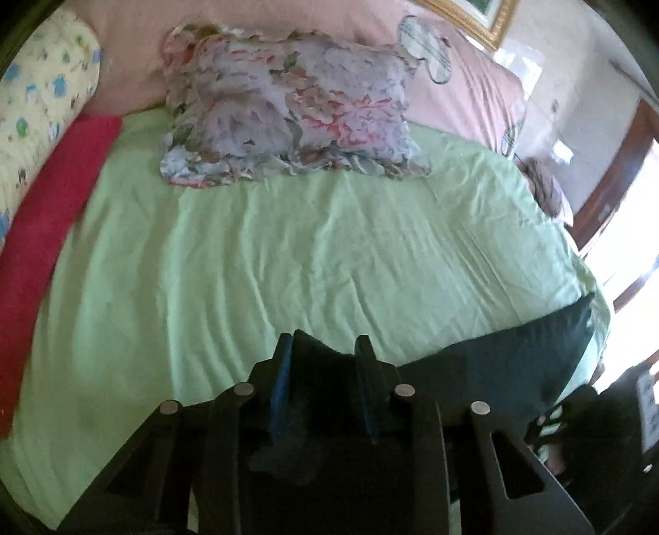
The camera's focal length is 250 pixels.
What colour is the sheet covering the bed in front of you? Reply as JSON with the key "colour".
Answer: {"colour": "light green"}
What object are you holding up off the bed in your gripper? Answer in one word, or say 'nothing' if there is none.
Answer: Nothing
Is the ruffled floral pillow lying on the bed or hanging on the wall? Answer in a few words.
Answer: lying on the bed
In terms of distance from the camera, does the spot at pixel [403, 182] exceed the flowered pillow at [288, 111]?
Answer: yes
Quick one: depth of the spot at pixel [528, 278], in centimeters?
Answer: 36.0
